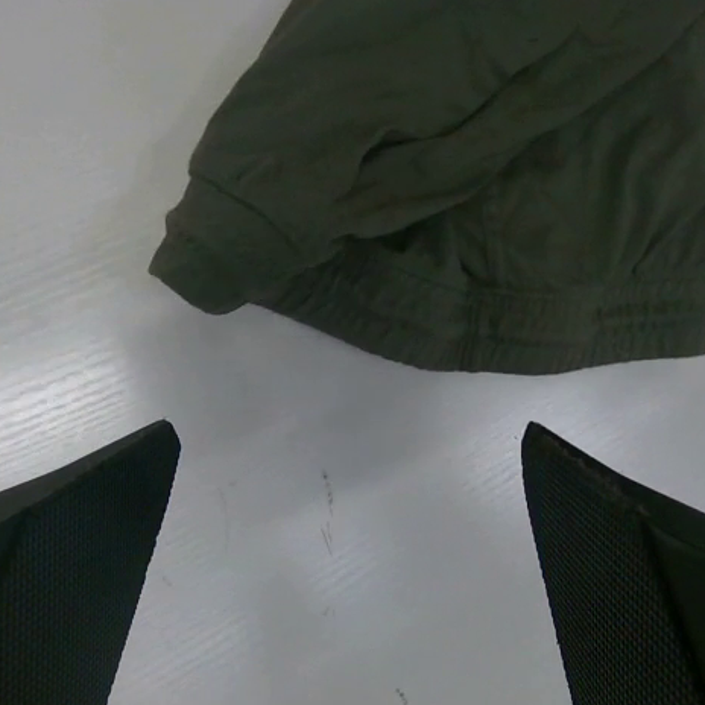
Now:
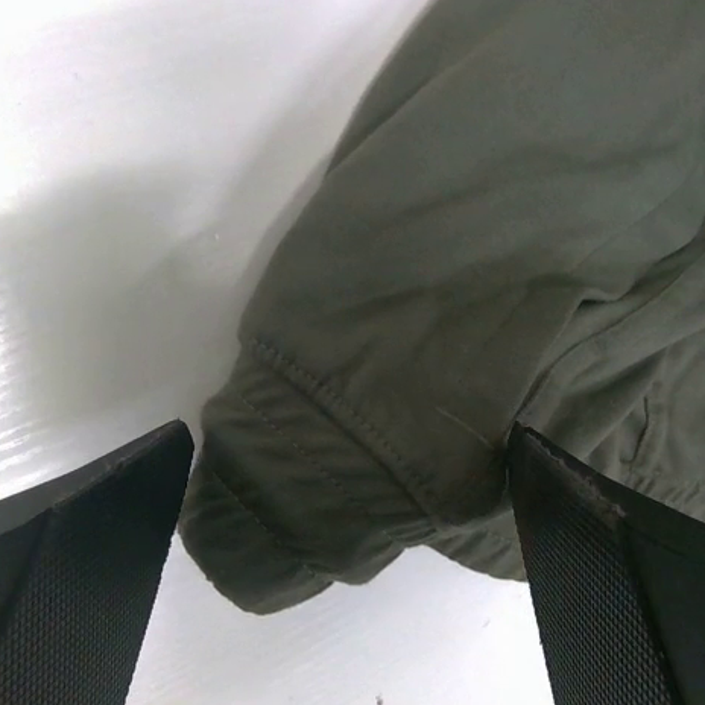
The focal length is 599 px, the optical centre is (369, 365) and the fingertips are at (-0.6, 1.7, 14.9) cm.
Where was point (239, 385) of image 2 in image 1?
[190, 197]
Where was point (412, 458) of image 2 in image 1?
[287, 219]
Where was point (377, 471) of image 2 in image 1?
[267, 226]
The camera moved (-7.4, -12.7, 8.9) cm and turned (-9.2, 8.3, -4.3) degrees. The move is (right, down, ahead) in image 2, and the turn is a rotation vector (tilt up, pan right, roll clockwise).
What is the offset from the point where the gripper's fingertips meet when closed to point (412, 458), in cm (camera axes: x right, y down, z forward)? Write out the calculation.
In image 1: (287, 219)
Lens distortion: small
With the camera's turn undone = (287, 219) rotated by (9.2, -8.3, 4.3) degrees = (205, 96)
Disparity in y = 96 - 458 = -362 px
Pixels from centre = 96 - 365 = -269 px
Depth = (focal length × move down - pixels from centre × move ahead) / disparity = (599 × (-12.7) - (-269) × 8.9) / (-362) = (-7607.3 - (-2394.1)) / (-362) = -5213.2 / (-362) = 14.4 cm
Right of the camera = (x - centre x) × depth / focal length = (412 - 369) × 14.4 / 599 = 1.0 cm
Down from the camera = (y - centre y) × depth / focal length = (458 - 365) × 14.4 / 599 = 2.2 cm
Offset = (right, down, depth) - fingertips = (1.0, 2.2, 14.4) - (-0.6, 1.7, 14.9) = (1.6, 0.5, -0.5) cm
Between the fingers? yes
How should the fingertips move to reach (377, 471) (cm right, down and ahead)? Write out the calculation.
In image 1: (267, 226)
Lens distortion: small
With the camera's turn undone = (267, 226) rotated by (9.2, -8.3, 4.3) degrees = (182, 101)
Disparity in y = 101 - 471 = -370 px
Pixels from centre = 101 - 365 = -264 px
Depth = (focal length × move down - pixels from centre × move ahead) / disparity = (599 × (-12.7) - (-264) × 8.9) / (-370) = (-7607.3 - (-2349.6)) / (-370) = -5257.7 / (-370) = 14.2 cm
Right of the camera = (x - centre x) × depth / focal length = (377 - 369) × 14.2 / 599 = 0.2 cm
Down from the camera = (y - centre y) × depth / focal length = (471 - 365) × 14.2 / 599 = 2.5 cm
Offset = (right, down, depth) - fingertips = (0.2, 2.5, 14.2) - (-0.6, 1.7, 14.9) = (0.8, 0.8, -0.7) cm
Between the fingers? yes
